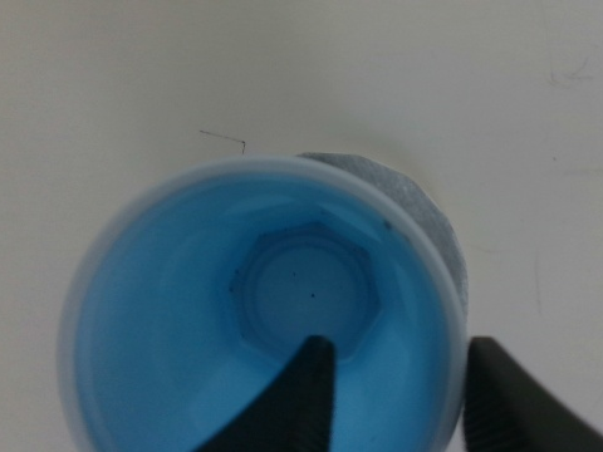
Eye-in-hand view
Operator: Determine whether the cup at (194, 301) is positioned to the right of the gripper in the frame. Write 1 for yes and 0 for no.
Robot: 0
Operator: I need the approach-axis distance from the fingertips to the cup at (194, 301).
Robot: Roughly 0.7 inches.
